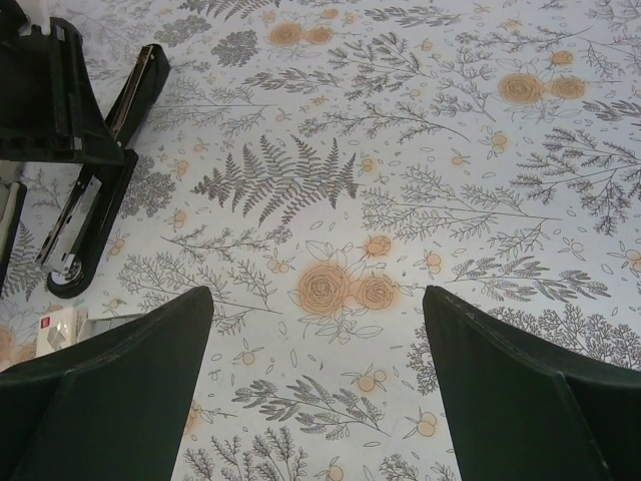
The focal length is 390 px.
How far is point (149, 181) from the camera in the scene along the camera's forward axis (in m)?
0.386

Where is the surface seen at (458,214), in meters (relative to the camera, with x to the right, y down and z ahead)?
(0.112, -0.024, 0.320)

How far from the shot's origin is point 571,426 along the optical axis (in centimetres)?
6.2

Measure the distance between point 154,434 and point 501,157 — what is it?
33.3cm

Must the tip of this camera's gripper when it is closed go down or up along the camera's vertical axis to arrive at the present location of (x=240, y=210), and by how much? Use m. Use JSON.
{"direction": "up", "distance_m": 0.050}

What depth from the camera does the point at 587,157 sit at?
0.324 meters

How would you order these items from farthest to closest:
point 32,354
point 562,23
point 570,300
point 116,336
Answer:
point 562,23 > point 32,354 > point 570,300 > point 116,336

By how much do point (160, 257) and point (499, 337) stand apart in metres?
0.313

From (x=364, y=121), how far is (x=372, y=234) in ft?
0.401

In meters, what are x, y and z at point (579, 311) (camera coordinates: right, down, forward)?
(0.182, 0.046, 0.274)

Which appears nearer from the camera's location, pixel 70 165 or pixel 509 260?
pixel 509 260

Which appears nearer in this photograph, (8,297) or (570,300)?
(570,300)

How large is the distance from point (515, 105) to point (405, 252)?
18.0 cm

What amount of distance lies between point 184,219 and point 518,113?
31.9cm

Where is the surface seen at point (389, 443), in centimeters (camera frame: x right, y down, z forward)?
(4.5, 13.0, 25.7)

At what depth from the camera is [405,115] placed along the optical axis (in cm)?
37.3

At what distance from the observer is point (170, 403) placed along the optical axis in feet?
0.357

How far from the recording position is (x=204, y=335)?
140 mm

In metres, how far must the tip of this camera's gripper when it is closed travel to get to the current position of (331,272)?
0.166

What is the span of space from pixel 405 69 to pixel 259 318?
28.6 cm

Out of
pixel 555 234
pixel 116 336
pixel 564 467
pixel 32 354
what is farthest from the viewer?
pixel 32 354

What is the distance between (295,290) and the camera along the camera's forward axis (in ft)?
1.029

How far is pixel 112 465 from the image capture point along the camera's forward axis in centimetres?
8.0

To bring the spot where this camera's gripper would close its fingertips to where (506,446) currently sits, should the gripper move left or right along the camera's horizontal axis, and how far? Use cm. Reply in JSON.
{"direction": "right", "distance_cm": 4.1}

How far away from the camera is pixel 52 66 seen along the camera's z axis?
0.278 m

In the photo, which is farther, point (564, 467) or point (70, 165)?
point (70, 165)

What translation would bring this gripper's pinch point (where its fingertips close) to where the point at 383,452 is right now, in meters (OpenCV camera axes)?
(0.042, 0.116, 0.106)
